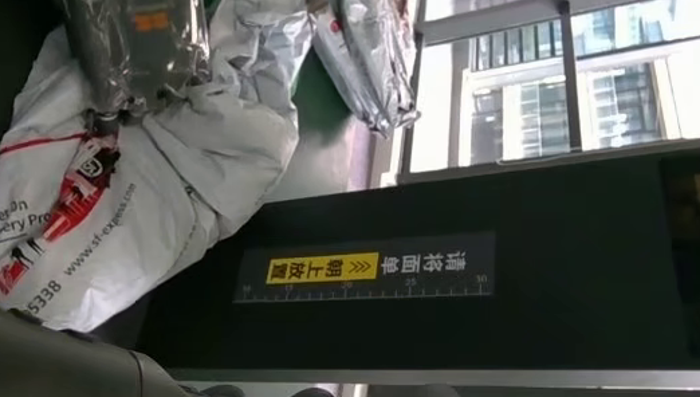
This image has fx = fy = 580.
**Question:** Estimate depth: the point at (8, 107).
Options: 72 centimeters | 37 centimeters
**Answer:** 37 centimeters

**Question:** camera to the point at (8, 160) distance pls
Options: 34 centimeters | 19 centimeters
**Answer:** 34 centimeters

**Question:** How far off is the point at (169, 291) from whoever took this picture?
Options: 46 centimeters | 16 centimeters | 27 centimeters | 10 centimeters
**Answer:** 46 centimeters

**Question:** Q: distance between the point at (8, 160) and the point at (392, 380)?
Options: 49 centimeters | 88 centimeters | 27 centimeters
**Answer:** 27 centimeters

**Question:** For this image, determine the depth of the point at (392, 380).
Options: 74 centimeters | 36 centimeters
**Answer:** 36 centimeters

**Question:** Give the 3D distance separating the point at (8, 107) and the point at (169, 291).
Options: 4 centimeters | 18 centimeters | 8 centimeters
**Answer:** 18 centimeters

